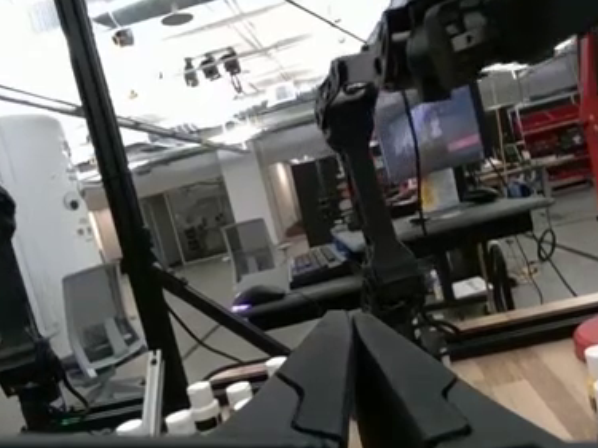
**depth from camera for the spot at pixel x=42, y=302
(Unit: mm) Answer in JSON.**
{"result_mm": 3729}

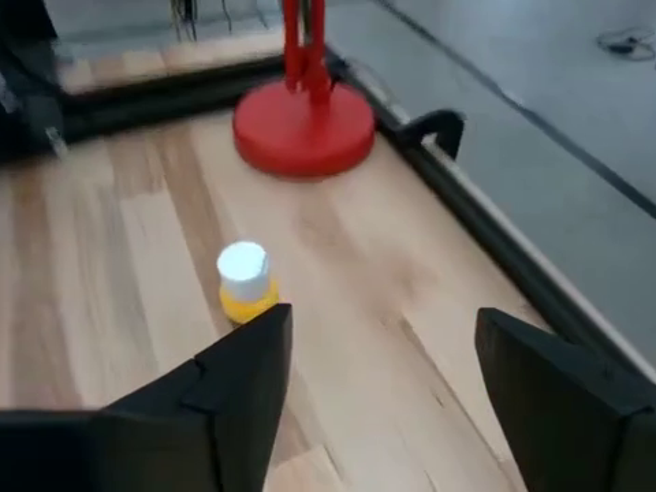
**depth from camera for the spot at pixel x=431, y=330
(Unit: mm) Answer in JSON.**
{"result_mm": 326}

